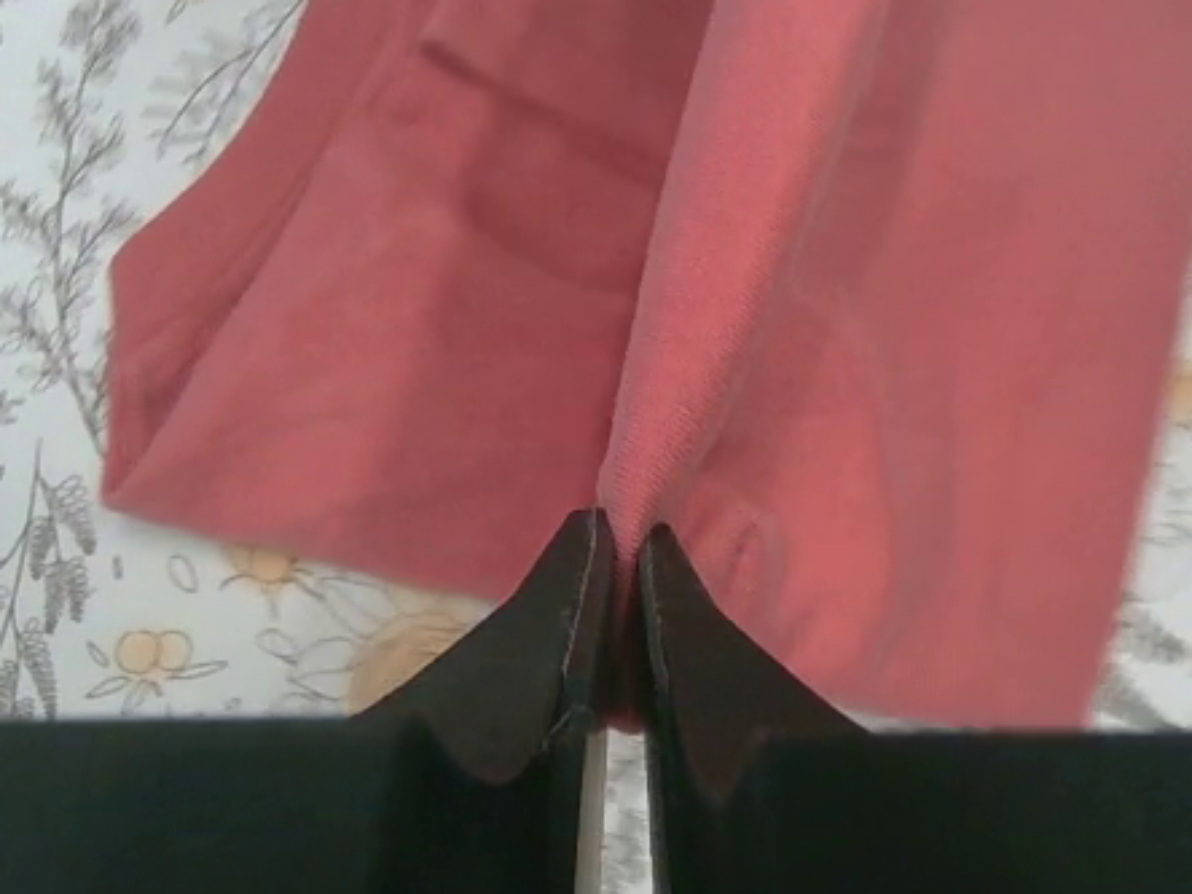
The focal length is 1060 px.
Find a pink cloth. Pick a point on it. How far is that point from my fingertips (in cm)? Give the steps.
Where the fingertips would meet: at (618, 542), depth ≈ 14.9 cm
Pink cloth: at (527, 178), depth ≈ 26.5 cm
Forward = object depth − fingertip depth = 26.5 − 14.9 = 11.6 cm
Right of the fingertips ≈ -2.4 cm
Down from the fingertips ≈ -7.7 cm
Straight-line distance = √(forward² + right² + down²) = √(11.6² + (-2.4)² + (-7.7)²) = 14.1 cm
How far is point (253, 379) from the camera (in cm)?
25.3
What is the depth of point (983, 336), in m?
0.28
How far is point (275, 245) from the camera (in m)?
0.26
